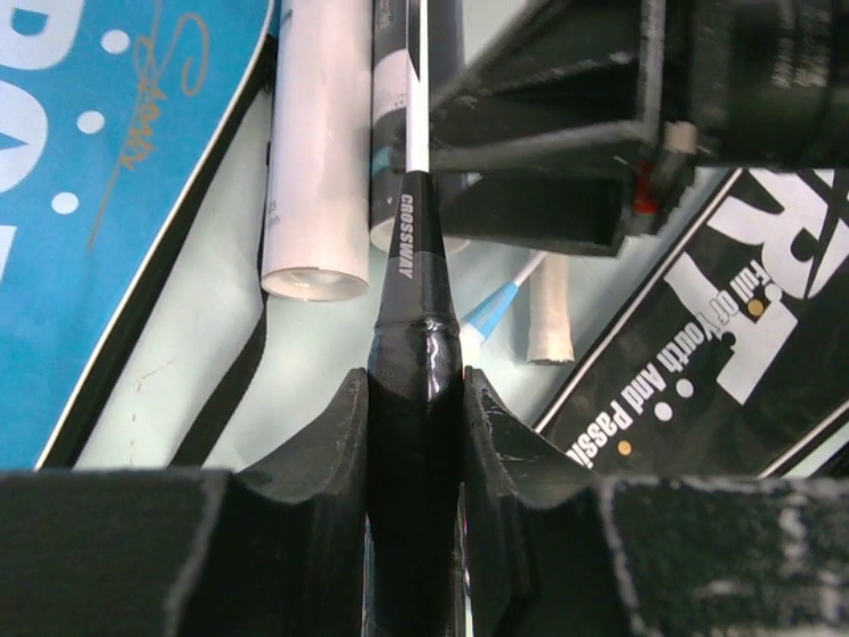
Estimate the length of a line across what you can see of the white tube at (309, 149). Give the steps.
Actual span ≈ 6.2 cm
Edges: (270, 149), (368, 151)
Apparent span = √((368 - 270)² + (151 - 149)²) = 98 px
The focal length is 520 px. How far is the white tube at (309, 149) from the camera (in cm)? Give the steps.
Depth = focal length · actual span / apparent span = 520 · 6.2 / 98 = 32.9 cm
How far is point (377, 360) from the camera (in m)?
0.134
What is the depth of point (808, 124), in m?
0.163
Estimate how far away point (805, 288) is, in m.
0.384
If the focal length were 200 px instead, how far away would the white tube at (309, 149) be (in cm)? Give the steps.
Depth = focal length · actual span / apparent span = 200 · 6.2 / 98 = 12.7 cm
